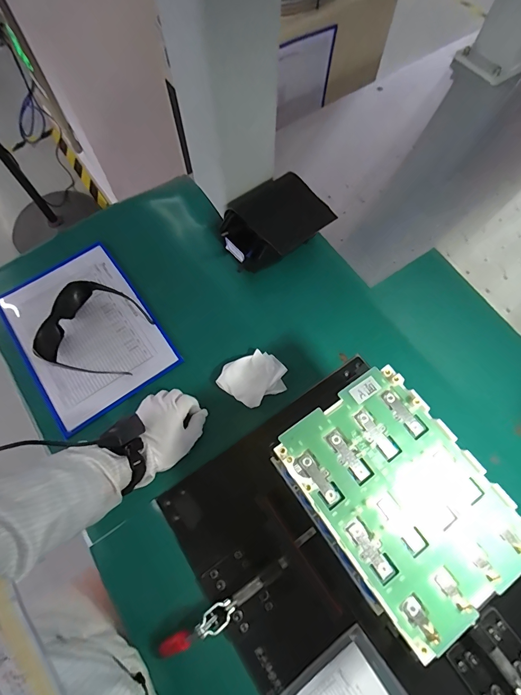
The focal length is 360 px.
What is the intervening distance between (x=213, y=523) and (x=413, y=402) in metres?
0.331

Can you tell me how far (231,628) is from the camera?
47.0 cm

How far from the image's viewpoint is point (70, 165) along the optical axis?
1.782 metres

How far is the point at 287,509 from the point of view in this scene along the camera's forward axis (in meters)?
0.520

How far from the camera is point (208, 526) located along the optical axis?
1.721ft

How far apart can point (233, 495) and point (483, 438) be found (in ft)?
1.354

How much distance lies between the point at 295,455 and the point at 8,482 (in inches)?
10.92

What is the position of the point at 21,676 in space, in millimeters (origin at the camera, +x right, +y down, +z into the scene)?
(-153, 211, 230)

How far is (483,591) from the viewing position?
0.355 meters

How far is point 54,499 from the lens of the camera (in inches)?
13.41

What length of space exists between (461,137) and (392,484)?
1069mm

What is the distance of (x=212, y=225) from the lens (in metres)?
0.695

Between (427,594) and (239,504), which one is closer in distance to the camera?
(427,594)

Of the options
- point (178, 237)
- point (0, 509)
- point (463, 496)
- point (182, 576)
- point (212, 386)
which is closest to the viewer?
point (0, 509)

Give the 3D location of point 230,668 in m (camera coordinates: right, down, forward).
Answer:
(-0.039, 0.414, 0.463)

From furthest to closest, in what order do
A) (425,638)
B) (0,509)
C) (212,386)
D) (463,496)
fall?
(212,386) > (463,496) > (425,638) > (0,509)

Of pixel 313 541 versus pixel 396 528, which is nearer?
pixel 396 528

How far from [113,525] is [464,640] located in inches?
19.43

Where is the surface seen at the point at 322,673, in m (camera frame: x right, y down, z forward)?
(0.079, 0.415, 0.457)

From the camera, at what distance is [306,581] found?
49.1 cm

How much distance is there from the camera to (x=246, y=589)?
1.496 feet

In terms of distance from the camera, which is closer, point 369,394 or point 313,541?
point 369,394

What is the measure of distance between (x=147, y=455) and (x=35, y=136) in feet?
6.497
